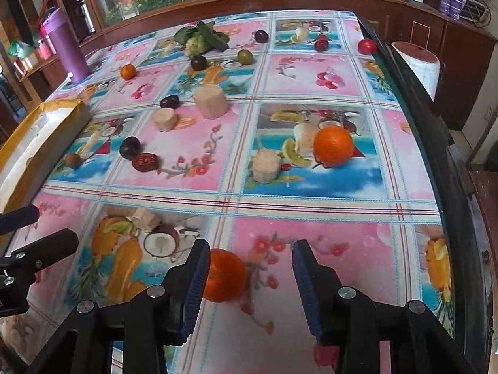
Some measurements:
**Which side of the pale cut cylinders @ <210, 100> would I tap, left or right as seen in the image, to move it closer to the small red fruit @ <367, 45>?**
left

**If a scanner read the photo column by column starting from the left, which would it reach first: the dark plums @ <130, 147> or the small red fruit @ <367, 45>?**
the dark plums

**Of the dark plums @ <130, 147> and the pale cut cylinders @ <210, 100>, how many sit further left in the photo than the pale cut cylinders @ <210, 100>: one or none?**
one

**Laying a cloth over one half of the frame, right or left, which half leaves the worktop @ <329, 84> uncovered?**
left

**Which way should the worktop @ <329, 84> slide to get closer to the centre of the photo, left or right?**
left

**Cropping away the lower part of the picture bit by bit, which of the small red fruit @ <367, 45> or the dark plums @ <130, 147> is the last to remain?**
the small red fruit

